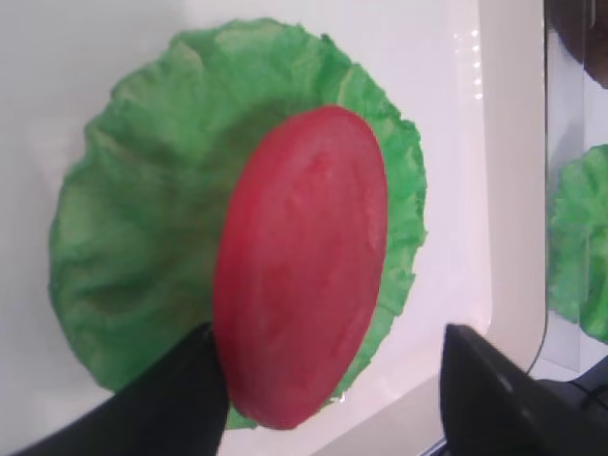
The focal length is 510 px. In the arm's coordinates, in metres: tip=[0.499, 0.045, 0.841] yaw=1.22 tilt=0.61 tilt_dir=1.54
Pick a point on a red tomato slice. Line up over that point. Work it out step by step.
Red tomato slice: at (301, 271)
Spot straight below the gripper: (326, 337)
Gap right in the image ~ -0.008 m
Gap up in the image ~ 0.018 m
Image right, in the arm's axes = (cos(yaw), sin(yaw)) = (cos(1.22), sin(1.22)) = (0.344, 0.939)
Image up, in the arm's axes = (-sin(yaw), cos(yaw)) = (-0.939, 0.344)
Move = gap right * image right + gap up * image up = -0.008 * (0.344, 0.939) + 0.018 * (-0.939, 0.344) = (-0.020, -0.001) m
New position = tip + move = (0.499, 0.045) + (-0.020, -0.001) = (0.479, 0.044) m
Length of the move = sqrt((-0.020)**2 + (-0.001)**2) = 0.02002 m
Lined up already (within 0.02 m)? 0.02002 >= 0.02, so no
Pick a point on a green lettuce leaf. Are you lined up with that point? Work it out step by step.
Green lettuce leaf: at (124, 239)
Spot straight below the gripper: (326, 337)
Gap right in the image ~ -0.037 m
Gap up in the image ~ 0.024 m
Image right, in the arm's axes = (cos(yaw), sin(yaw)) = (cos(1.22), sin(1.22)) = (0.344, 0.939)
Image up, in the arm's axes = (-sin(yaw), cos(yaw)) = (-0.939, 0.344)
Move = gap right * image right + gap up * image up = -0.037 * (0.344, 0.939) + 0.024 * (-0.939, 0.344) = (-0.035, -0.026) m
New position = tip + move = (0.499, 0.045) + (-0.035, -0.026) = (0.464, 0.019) m
Length of the move = sqrt((-0.035)**2 + (-0.026)**2) = 0.044 m
Lined up (within 0.02 m)? 0.044 >= 0.02, so no
